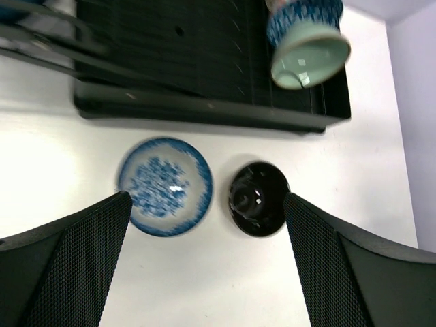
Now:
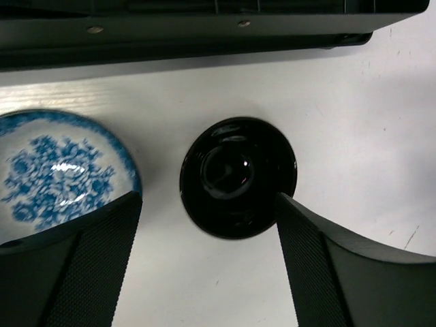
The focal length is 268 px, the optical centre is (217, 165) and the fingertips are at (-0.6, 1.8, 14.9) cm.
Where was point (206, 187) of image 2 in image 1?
[232, 207]
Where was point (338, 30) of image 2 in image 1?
[310, 123]
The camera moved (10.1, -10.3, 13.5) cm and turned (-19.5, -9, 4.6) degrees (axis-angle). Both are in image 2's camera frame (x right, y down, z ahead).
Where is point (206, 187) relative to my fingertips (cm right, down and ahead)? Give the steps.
In image 1: (232, 207)
Lens distortion: small
Corrected for the turn = (232, 207) rotated by (19.5, 9, -4.6) degrees = (275, 112)
Shift in y = 112 - 187 = -75 px
Pixels from centre = 112 - 165 = -53 px
Depth = (focal length · move down - pixels from centre · move ahead) / shift = (268 · (-10.3) - (-53) · 13.5) / (-75) = (-2760.4 - (-715.5)) / (-75) = -2044.9 / (-75) = 27.3 cm
Right of the camera = (x - centre x) · depth / focal length = (206 - 217) · 27.3 / 268 = -1.1 cm
Down from the camera = (y - centre y) · depth / focal length = (187 - 165) · 27.3 / 268 = 2.2 cm
Offset = (right, down, depth) - fingertips = (-1.1, 2.2, 27.3) - (-0.6, 1.8, 14.9) = (-0.5, 0.4, 12.4) cm
Between the fingers? no
